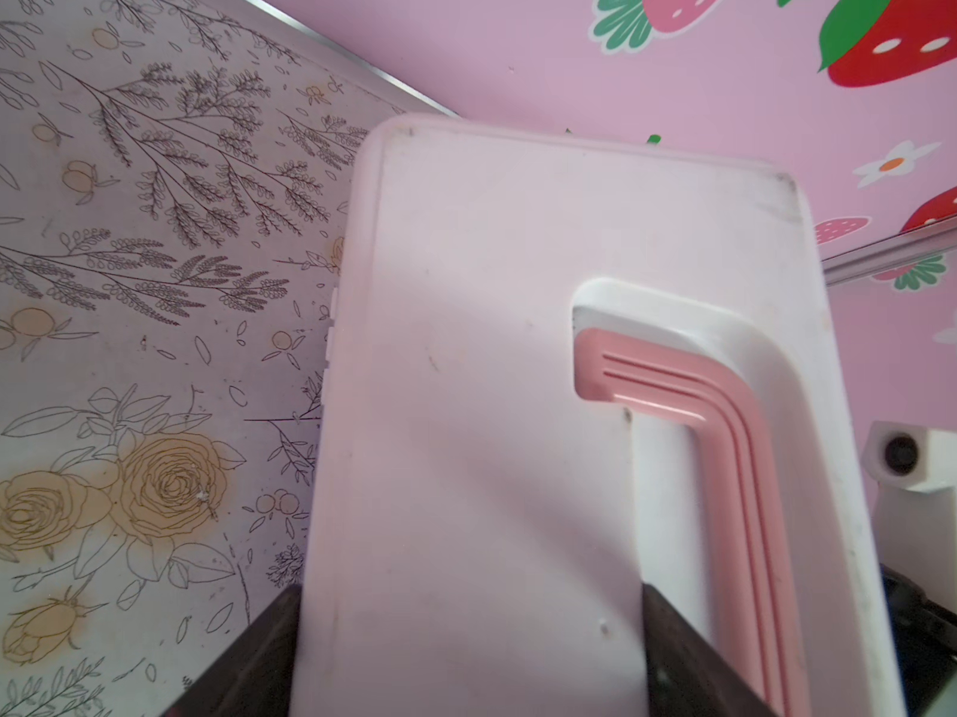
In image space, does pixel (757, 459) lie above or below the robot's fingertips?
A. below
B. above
B. above
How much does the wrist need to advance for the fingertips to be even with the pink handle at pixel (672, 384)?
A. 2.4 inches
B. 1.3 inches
B. 1.3 inches
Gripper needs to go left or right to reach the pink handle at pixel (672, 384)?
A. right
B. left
A. right
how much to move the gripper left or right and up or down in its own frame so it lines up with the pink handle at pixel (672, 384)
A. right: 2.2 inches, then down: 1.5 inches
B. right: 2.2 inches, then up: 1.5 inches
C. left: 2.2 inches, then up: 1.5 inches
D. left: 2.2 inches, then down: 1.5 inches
B. right: 2.2 inches, then up: 1.5 inches
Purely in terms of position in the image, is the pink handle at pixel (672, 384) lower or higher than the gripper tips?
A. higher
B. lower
A. higher
